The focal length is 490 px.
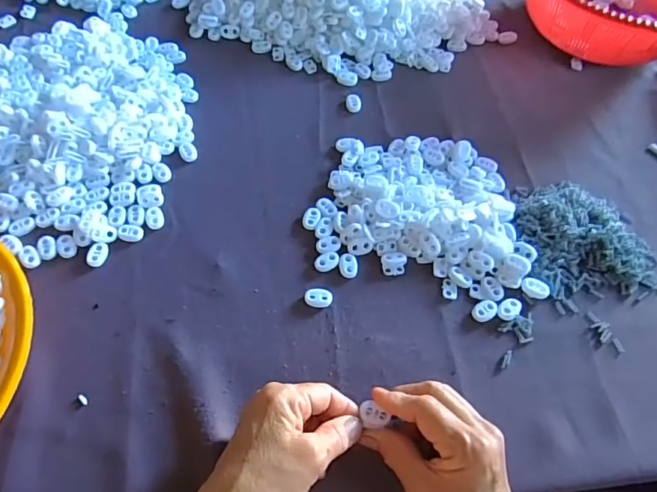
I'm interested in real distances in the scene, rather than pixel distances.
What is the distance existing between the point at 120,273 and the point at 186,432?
0.493ft

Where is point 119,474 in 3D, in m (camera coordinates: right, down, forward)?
(-0.144, 0.158, 0.329)

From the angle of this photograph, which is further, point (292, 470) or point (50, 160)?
point (50, 160)

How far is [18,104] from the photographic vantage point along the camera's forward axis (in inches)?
18.88

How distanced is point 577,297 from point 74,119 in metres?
0.493

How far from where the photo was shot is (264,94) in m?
0.528

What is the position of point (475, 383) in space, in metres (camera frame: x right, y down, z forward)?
(0.114, 0.106, 0.379)

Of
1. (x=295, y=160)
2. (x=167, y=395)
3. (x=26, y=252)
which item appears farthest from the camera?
(x=295, y=160)

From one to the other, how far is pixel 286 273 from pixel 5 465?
0.244 m

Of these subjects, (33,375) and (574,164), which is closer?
(33,375)

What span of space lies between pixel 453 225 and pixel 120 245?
294mm

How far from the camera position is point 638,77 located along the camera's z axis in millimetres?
579

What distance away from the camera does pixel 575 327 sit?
410mm

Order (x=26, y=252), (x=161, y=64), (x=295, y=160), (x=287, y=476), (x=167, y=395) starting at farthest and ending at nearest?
(x=161, y=64) > (x=295, y=160) > (x=26, y=252) > (x=167, y=395) > (x=287, y=476)

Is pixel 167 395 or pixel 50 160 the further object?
pixel 50 160

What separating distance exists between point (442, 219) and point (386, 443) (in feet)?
0.644

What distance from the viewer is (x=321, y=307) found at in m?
0.403

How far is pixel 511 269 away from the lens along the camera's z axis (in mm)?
420

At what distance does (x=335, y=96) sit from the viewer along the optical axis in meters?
0.531

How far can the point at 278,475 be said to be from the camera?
0.275 metres

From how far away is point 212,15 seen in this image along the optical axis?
0.573m

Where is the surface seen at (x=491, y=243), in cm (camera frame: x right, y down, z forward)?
(14.2, -0.2, 42.7)

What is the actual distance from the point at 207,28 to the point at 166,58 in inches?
2.66
